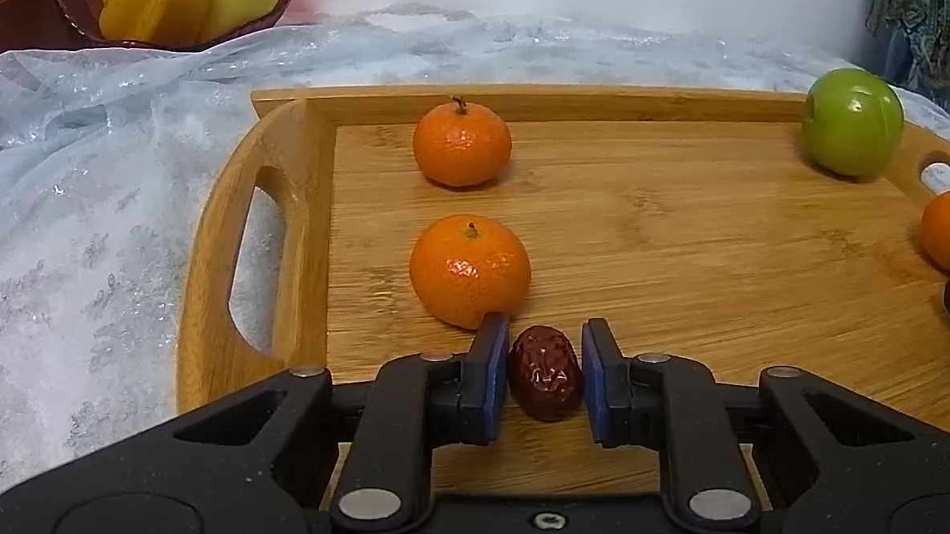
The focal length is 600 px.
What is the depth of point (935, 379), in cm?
18.0
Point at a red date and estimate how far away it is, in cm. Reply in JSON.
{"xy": [546, 373], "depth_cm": 13.6}
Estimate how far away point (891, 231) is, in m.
0.263
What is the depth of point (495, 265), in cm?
17.3
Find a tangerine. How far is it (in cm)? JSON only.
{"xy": [470, 271], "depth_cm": 17.1}
